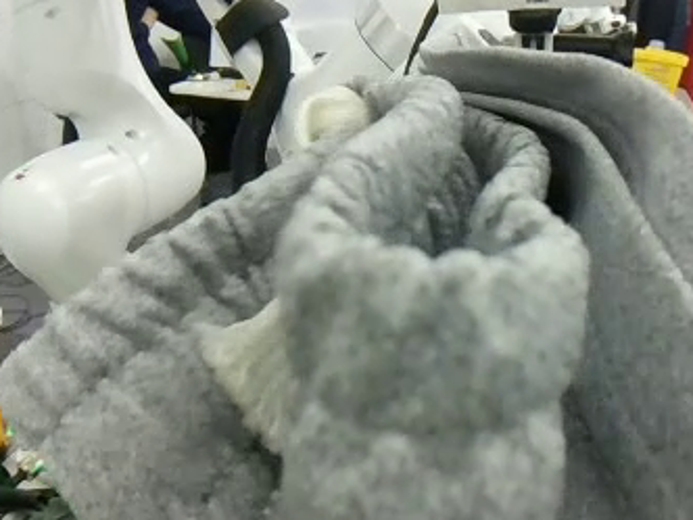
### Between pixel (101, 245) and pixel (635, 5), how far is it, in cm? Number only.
381.6

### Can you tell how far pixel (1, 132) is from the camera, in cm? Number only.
338.1

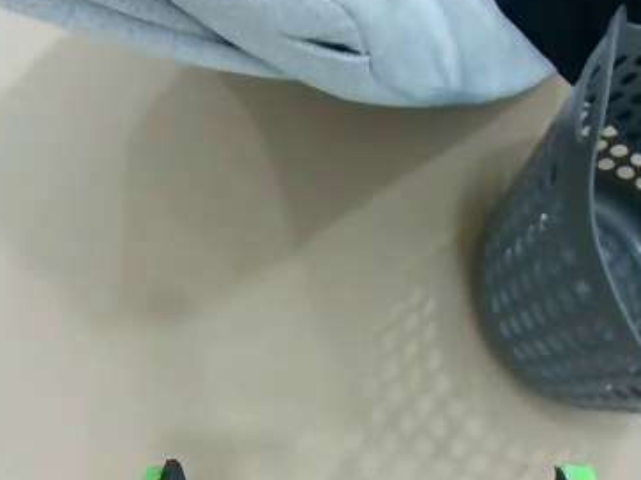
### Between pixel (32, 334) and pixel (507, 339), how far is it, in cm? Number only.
34.2

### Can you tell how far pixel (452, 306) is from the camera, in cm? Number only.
48.0

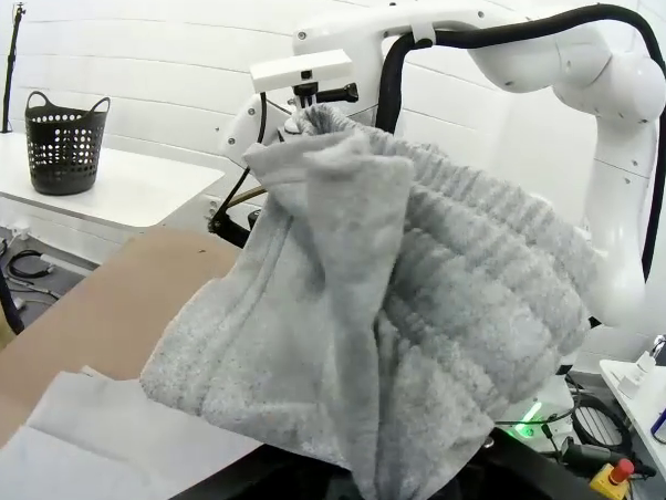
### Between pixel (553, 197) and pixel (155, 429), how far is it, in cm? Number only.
190.1

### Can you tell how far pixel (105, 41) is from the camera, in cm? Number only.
149.0

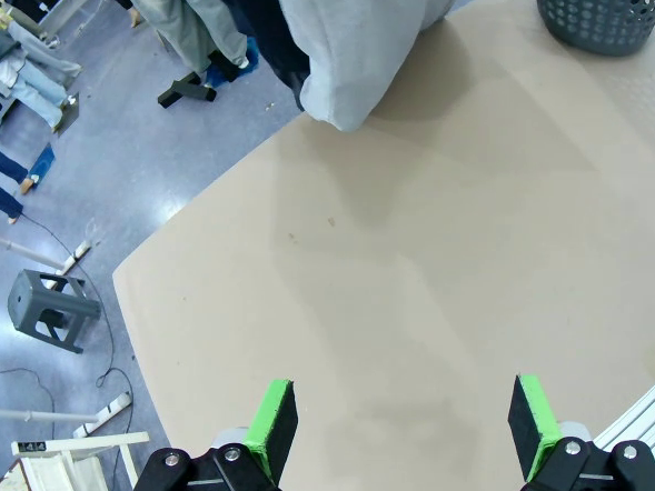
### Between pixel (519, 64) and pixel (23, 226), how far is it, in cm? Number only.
324.4

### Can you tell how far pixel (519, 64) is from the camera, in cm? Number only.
49.1

